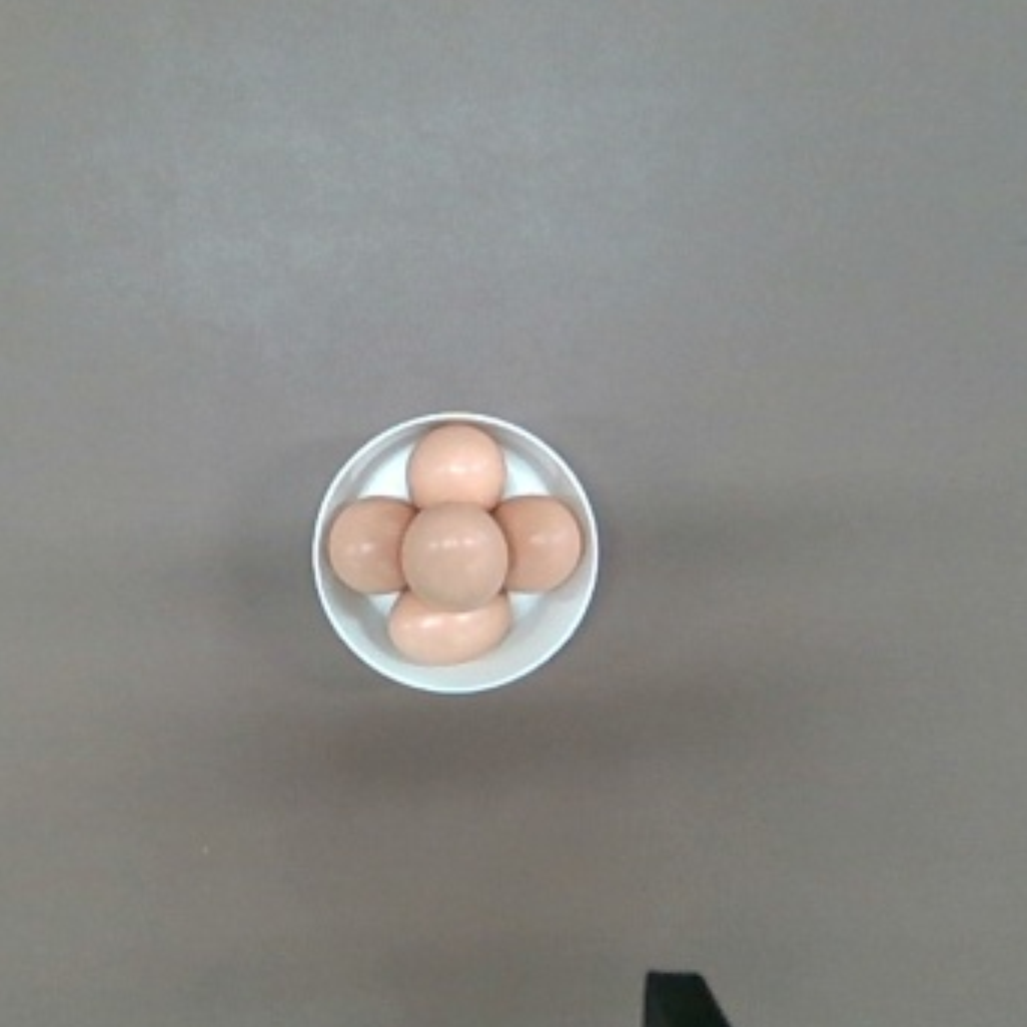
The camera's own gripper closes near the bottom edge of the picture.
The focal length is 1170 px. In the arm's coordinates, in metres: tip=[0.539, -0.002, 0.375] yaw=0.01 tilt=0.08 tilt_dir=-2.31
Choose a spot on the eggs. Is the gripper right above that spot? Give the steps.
Eggs: pixel (454, 551)
Going straight down, the gripper lands at: (396, 578)
Offset right in the picture ≈ 0.024 m
Offset up in the picture ≈ 0.013 m
Picture right, in the arm's axes = (cos(yaw), sin(yaw)) = (cos(0.01), sin(0.01)) = (1.000, 0.010)
Picture up, in the arm's axes = (-sin(yaw), cos(yaw)) = (-0.010, 1.000)
Move = offset right · picture right + offset up · picture up = 0.024 · (1.000, 0.010) + 0.013 · (-0.010, 1.000) = (0.024, 0.013) m
Target = tip + move = (0.539, -0.002) + (0.024, 0.013) = (0.563, 0.011) m
Length of the move = √(0.024² + 0.013²) = 0.027 m
Lined up (within 0.02 m)? 0.027 ≥ 0.02, so no
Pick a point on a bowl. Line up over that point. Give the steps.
Bowl: pixel (349, 620)
Going straight down, the gripper lands at: (396, 578)
Offset right in the picture ≈ -0.021 m
Offset up in the picture ≈ -0.021 m
Picture right, in the arm's axes = (cos(yaw), sin(yaw)) = (cos(0.01), sin(0.01)) = (1.000, 0.010)
Picture up, in the arm's axes = (-sin(yaw), cos(yaw)) = (-0.010, 1.000)
Move = offset right · picture right + offset up · picture up = -0.021 · (1.000, 0.010) + (-0.021) · (-0.010, 1.000) = (-0.021, -0.021) m
Target = tip + move = (0.539, -0.002) + (-0.021, -0.021) = (0.518, -0.023) m
Length of the move = √((-0.021)² + (-0.021)²) = 0.030 m
Lined up before the move (within 0.02 m)? 0.030 ≥ 0.02, so no
